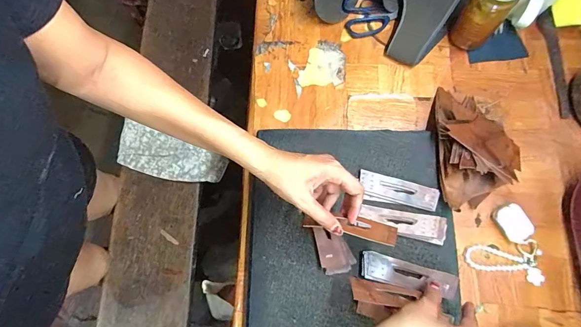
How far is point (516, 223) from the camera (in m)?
0.50
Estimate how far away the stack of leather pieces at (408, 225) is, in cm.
48.6
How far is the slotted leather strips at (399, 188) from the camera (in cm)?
50.3
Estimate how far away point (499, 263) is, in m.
0.49
